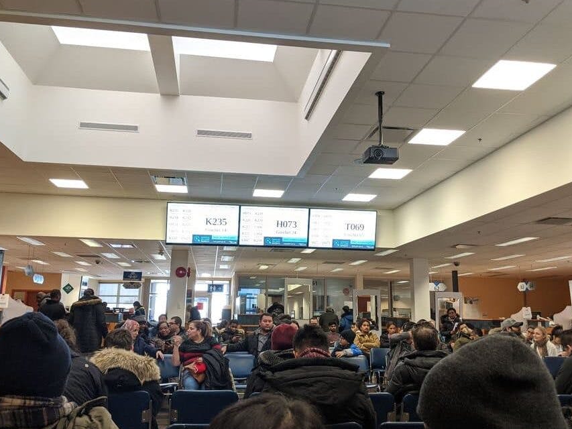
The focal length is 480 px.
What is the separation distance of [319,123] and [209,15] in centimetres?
299

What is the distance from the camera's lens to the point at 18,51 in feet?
23.1

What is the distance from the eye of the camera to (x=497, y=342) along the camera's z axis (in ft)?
3.12

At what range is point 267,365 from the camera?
2849mm

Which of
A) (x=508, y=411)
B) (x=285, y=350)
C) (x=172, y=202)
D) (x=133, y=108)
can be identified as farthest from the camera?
(x=172, y=202)

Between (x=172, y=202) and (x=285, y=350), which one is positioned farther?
(x=172, y=202)

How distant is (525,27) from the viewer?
158 inches

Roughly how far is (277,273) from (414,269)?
8.68 meters

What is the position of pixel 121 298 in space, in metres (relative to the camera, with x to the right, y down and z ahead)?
(-9.68, 4.94, 27.97)

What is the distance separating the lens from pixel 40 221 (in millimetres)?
9769

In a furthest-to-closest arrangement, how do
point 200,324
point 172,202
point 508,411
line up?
point 172,202 → point 200,324 → point 508,411

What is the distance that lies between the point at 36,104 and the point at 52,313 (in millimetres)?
3311

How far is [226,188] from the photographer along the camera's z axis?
9.17 metres

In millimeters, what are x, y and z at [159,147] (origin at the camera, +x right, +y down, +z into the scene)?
(-2076, -1110, 7849)

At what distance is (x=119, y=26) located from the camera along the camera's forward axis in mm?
3891

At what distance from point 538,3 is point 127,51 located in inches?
251

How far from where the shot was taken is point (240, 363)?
6062 mm

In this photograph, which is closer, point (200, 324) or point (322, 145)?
point (200, 324)

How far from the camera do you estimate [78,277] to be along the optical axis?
25835 millimetres

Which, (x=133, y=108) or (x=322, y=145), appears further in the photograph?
(x=133, y=108)

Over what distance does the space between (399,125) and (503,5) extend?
242 centimetres

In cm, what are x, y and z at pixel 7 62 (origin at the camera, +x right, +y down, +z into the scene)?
(-394, -216, 674)

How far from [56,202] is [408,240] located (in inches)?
293
